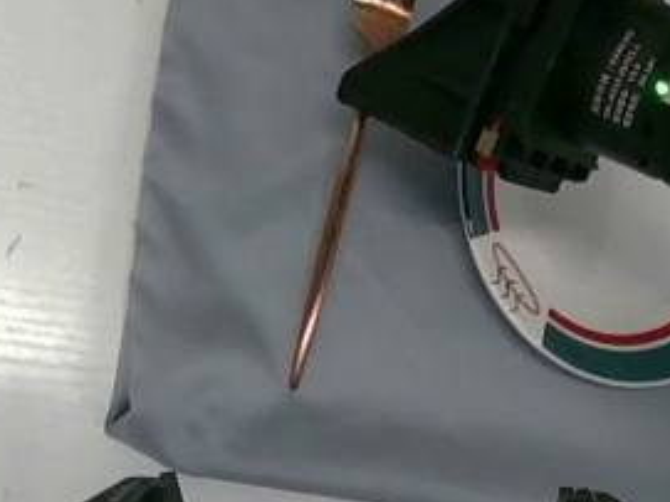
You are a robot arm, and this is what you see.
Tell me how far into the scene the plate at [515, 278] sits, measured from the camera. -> 47.5 cm
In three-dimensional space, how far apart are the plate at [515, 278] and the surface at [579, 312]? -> 4.2 cm
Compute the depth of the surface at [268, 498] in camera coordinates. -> 43.3 cm
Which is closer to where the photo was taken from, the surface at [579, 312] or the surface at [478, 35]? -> the surface at [478, 35]
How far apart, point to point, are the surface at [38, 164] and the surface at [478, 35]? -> 18.8 cm
